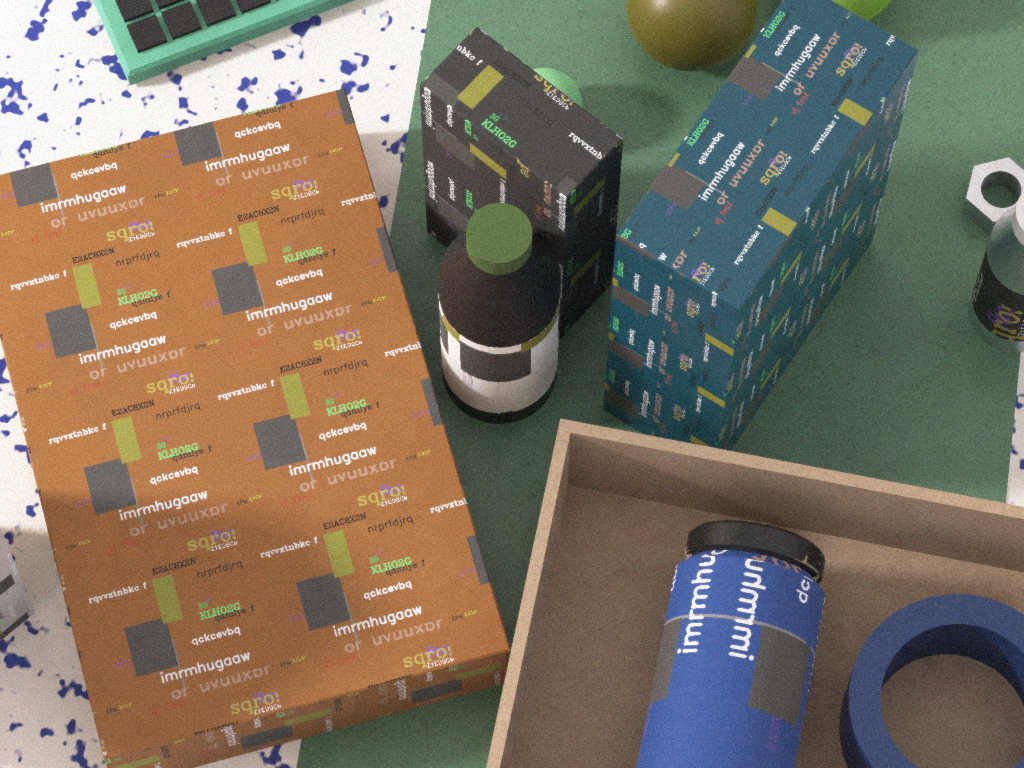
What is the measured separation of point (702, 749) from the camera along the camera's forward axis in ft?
5.14

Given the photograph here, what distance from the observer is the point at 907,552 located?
1678 millimetres

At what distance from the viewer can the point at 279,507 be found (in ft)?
5.36

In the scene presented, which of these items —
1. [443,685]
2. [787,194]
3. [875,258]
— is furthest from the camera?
[875,258]

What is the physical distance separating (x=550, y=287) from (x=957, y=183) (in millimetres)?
267

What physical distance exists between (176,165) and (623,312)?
0.26 meters

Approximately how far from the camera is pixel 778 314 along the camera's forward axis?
1601mm

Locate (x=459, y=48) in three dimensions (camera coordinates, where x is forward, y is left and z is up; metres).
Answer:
(1.595, 0.024, 0.155)

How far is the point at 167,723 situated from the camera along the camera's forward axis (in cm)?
159.3

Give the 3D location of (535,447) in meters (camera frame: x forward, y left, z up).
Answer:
(1.701, -0.012, -0.031)

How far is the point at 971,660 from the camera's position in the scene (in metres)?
1.66

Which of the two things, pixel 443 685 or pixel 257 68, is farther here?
pixel 257 68

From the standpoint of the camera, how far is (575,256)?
164.3 cm

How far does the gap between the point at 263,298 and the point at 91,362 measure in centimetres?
8.8

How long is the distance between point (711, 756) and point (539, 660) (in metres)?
0.12

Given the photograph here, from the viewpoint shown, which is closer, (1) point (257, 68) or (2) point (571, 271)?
(2) point (571, 271)

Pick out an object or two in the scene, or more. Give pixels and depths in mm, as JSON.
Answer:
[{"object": "bottle", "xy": [499, 316], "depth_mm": 1590}, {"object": "nut", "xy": [987, 178], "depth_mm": 1742}]

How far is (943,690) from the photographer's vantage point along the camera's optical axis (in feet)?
5.42
